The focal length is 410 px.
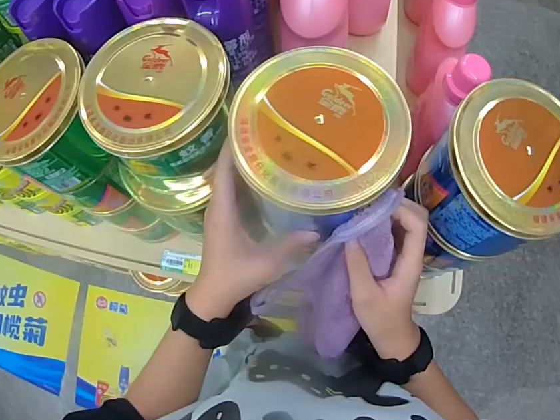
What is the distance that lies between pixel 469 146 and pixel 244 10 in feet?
0.806

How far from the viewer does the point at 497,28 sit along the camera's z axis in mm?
1673

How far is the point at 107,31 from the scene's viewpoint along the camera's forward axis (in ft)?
1.162

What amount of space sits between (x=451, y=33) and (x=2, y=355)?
1938 mm

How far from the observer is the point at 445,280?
677mm

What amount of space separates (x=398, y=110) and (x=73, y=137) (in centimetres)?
33.0

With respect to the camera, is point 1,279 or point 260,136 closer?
point 260,136

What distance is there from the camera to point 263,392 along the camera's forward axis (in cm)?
31.4

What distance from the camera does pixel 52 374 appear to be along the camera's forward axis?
1379mm

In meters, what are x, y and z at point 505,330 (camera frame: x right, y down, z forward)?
(0.850, 0.478, 1.347)

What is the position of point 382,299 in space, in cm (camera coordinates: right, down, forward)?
(8.6, 7.7, 33.5)

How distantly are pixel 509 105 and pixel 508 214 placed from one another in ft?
0.312

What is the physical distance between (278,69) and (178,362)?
274mm

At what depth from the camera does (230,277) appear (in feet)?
1.153

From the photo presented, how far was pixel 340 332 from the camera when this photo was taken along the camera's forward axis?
14.96 inches

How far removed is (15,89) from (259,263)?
30.1cm

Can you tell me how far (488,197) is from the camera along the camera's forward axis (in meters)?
0.279

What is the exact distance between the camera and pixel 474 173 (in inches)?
11.21

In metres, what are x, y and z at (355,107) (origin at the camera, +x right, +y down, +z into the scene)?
(0.058, -0.078, 0.302)
